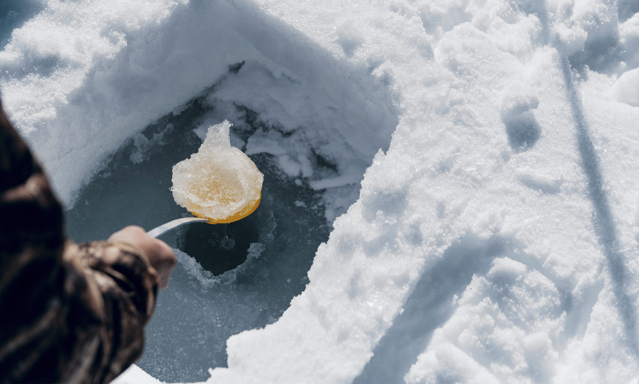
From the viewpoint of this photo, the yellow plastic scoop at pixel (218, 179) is 67 cm away.
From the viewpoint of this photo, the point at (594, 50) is 73 cm away.
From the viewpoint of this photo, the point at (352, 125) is 78 cm away.
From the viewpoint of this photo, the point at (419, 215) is 58 cm away.
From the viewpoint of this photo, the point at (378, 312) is 54 cm away.
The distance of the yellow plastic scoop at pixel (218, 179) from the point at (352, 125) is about 23 cm.
